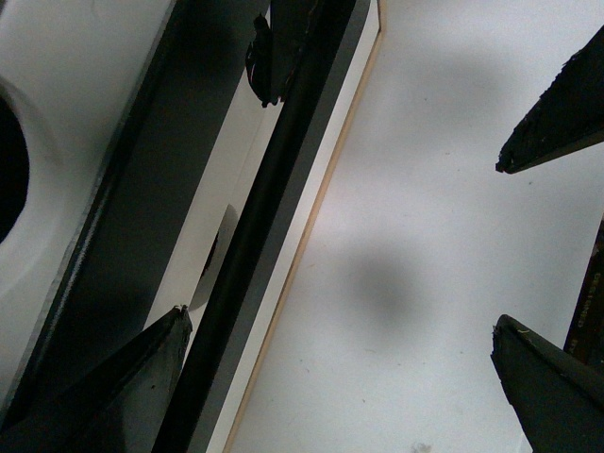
Prompt: Which one's nearer, the spot at pixel column 118, row 206 or the spot at pixel column 301, row 371?
Response: the spot at pixel column 118, row 206

Prompt: Quick one: depth of the spot at pixel column 467, row 42?
Response: approximately 23.5 centimeters

Prompt: Find the depth of the spot at pixel column 96, row 238.
Response: approximately 7.7 centimeters

Prompt: How far from the camera would you say the spot at pixel column 361, row 330 is?
Response: approximately 22.2 centimeters

Prompt: Depth estimate for the spot at pixel column 444, row 35, please.
Response: approximately 23.9 centimeters

Prompt: Report the depth value at the spot at pixel column 66, row 23.
Response: approximately 6.3 centimeters

